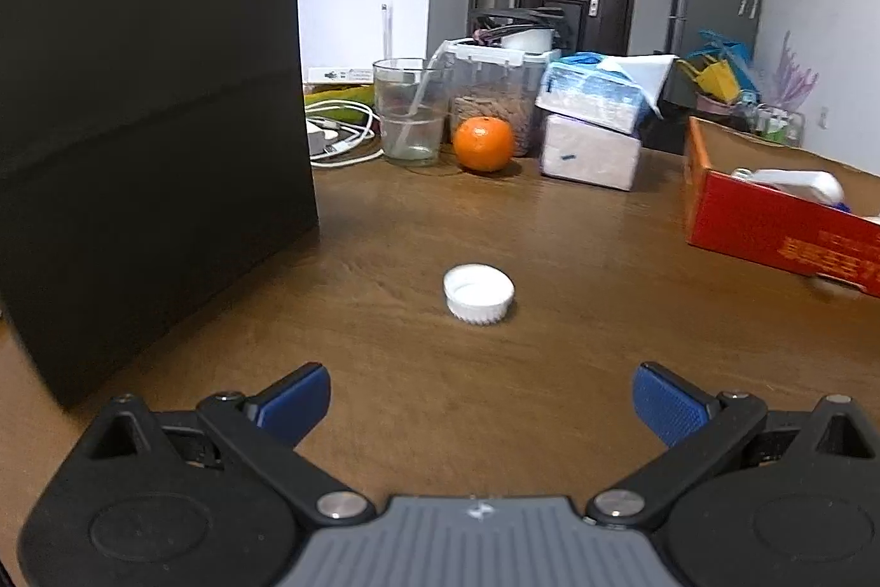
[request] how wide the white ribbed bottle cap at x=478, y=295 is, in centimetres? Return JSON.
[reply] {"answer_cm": 4.2}
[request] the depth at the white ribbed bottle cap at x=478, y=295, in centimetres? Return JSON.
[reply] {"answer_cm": 28.3}
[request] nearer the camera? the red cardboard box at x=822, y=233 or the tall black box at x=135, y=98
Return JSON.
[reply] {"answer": "tall black box"}
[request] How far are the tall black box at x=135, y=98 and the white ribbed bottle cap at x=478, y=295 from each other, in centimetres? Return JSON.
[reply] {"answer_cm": 22.7}
